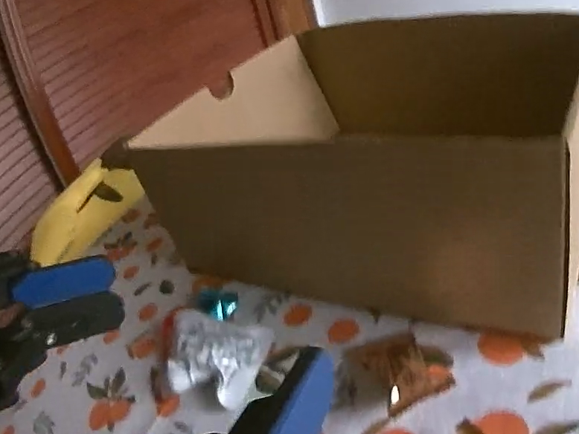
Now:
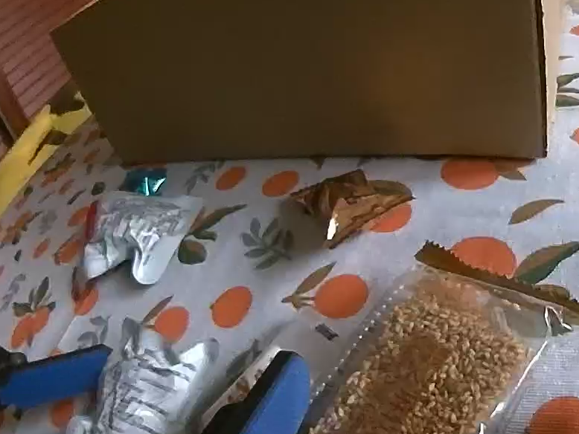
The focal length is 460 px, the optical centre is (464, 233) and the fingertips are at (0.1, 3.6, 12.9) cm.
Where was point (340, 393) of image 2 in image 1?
out of view
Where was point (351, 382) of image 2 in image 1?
out of view
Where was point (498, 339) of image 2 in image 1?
out of view
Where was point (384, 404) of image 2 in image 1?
out of view
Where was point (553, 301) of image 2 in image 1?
out of view
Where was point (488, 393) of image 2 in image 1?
out of view
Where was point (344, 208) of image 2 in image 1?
[404, 387]
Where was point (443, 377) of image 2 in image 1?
out of view
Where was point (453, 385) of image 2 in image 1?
out of view
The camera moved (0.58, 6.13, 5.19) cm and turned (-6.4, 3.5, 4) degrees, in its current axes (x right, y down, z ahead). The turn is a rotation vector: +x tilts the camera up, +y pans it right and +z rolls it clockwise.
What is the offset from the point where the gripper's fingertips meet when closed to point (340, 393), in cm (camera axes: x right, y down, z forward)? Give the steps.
In image 1: out of view, so can't triangulate
Estimated depth ≈ 11.5 cm
Right of the camera ≈ -3.3 cm
Down from the camera ≈ 4.3 cm
Offset = (right, down, depth) - fingertips = (-3.3, 4.3, 11.5) - (0.1, 3.6, 12.9) = (-3.4, 0.7, -1.4) cm
Between the fingers? maybe
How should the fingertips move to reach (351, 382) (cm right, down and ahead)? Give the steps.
In image 1: out of view, so can't triangulate
Estimated depth ≈ 11.7 cm
Right of the camera ≈ -3.1 cm
Down from the camera ≈ 4.0 cm
Offset = (right, down, depth) - fingertips = (-3.1, 4.0, 11.7) - (0.1, 3.6, 12.9) = (-3.2, 0.4, -1.2) cm
Between the fingers? maybe
